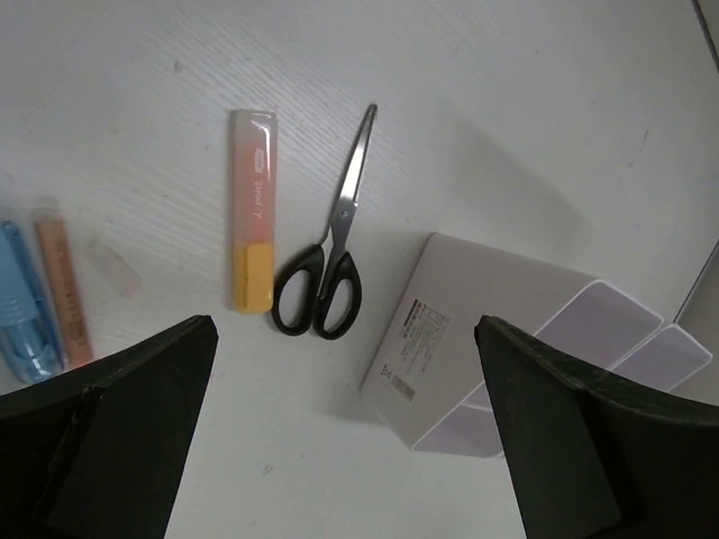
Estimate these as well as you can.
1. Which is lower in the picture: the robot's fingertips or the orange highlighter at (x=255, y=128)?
The robot's fingertips.
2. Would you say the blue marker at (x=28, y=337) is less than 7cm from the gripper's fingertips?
No.
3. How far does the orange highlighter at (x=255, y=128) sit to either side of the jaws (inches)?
2.1in left.
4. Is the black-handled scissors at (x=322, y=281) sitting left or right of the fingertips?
Left.
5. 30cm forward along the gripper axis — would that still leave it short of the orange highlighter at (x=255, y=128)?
No.
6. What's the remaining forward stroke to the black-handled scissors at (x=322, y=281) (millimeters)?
About 99mm.
